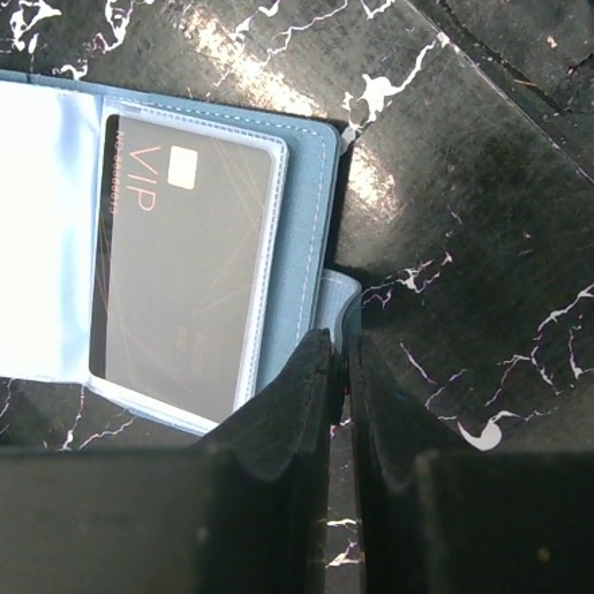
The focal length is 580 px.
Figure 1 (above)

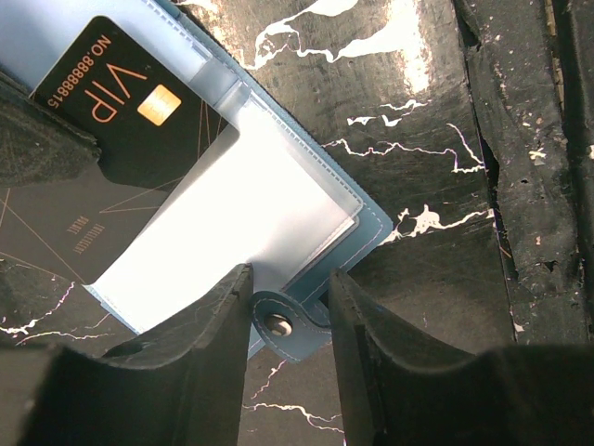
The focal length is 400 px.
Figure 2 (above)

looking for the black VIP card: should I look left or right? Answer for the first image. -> left
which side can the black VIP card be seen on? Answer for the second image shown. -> left
